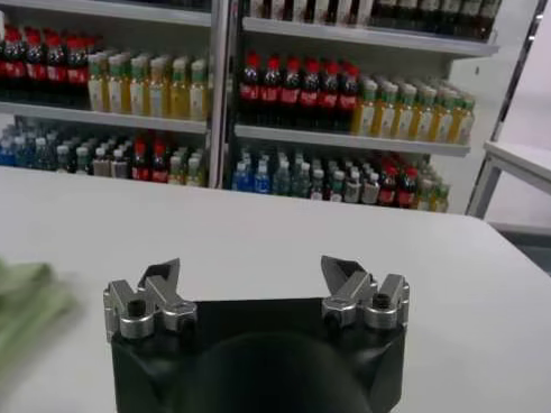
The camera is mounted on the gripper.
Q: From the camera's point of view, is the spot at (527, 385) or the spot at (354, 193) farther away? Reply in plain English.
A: The spot at (354, 193) is farther.
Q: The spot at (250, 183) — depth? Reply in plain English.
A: Around 143 centimeters.
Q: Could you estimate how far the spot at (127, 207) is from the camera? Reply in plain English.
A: Maybe 48 centimeters.
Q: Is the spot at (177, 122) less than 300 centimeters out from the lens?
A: yes
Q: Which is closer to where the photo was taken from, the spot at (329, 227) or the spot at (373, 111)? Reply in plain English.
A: The spot at (329, 227) is closer to the camera.
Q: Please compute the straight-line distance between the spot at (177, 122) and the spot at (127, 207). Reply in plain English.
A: I'd say 89 centimeters.
